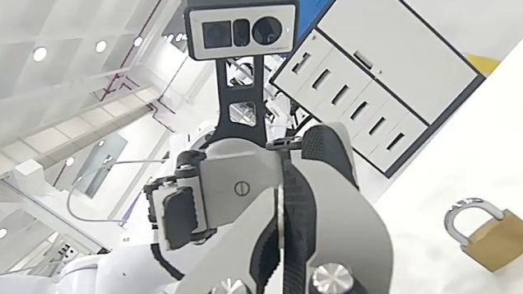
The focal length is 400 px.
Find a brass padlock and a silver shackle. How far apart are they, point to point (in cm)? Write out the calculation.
Brass padlock: pixel (504, 238), depth ≈ 28.2 cm
Silver shackle: pixel (489, 207), depth ≈ 28.4 cm
Difference across the image ≈ 2.4 cm
Depth difference = 28.4 − 28.2 = 0.2 cm
Total distance = √(difference across the image² + depth difference²) = √(2.4² + 0.2²) = 2.4 cm
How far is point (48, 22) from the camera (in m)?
4.375
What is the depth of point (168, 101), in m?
5.587
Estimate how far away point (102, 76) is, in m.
5.836
